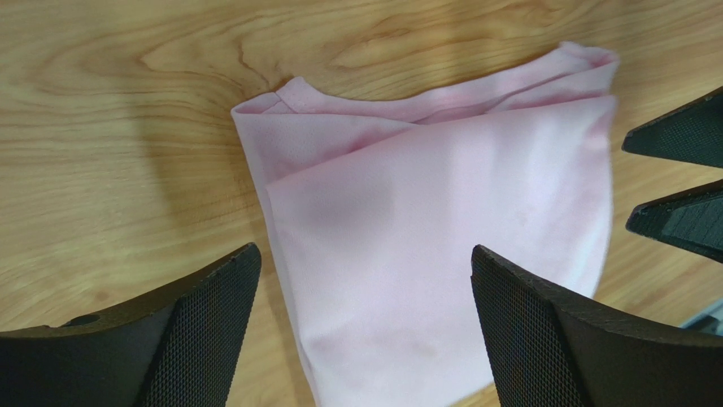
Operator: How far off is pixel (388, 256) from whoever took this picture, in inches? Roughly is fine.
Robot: 8
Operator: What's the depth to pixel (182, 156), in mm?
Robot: 169
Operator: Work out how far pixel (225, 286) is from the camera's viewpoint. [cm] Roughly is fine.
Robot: 11
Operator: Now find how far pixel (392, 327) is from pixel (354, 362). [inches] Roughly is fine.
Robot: 1
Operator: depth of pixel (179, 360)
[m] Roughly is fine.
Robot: 0.09
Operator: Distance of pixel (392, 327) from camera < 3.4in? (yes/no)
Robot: No
